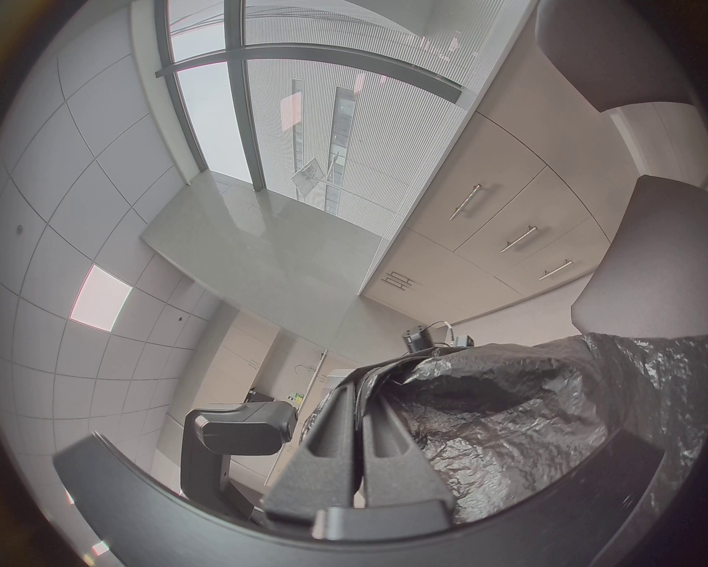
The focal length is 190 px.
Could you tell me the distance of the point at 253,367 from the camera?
2328mm

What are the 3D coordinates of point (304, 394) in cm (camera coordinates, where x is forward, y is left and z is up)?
(245.4, 70.0, -157.3)

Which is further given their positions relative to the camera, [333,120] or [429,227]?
[333,120]

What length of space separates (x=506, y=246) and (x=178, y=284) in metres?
2.95

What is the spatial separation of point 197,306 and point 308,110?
9.061ft

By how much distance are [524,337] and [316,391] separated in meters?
2.35

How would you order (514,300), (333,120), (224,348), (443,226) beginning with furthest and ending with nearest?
(224,348) > (333,120) > (514,300) > (443,226)

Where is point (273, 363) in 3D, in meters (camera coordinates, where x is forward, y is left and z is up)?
(2.584, 1.191, -1.176)

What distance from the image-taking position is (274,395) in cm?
242.4

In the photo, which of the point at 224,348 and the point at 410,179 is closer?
the point at 410,179

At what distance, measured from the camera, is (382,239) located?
155.4 cm

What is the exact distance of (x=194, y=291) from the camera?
2.14 meters

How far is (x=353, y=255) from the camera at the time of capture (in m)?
1.48

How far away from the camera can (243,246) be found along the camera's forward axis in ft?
4.33

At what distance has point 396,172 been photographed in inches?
40.65

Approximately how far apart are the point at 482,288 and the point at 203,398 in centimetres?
339.9

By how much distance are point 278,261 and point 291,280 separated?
182mm

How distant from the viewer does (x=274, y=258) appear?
4.381 feet

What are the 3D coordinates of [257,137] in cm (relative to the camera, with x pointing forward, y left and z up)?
(110.9, 70.9, 107.6)

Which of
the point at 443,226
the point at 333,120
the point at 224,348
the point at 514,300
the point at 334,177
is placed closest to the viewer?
the point at 443,226

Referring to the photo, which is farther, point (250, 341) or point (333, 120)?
point (250, 341)

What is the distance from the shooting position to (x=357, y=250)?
1498 millimetres

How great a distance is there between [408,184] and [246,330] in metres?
2.65
